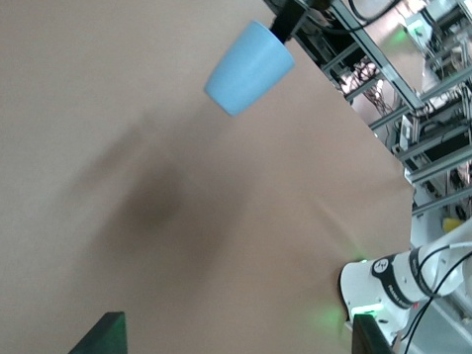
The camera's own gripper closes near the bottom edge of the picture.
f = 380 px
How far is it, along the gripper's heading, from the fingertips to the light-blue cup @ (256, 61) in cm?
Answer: approx. 33.0 cm
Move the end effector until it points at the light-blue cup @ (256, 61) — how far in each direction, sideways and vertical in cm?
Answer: right: 0.2 cm, up: 19.6 cm
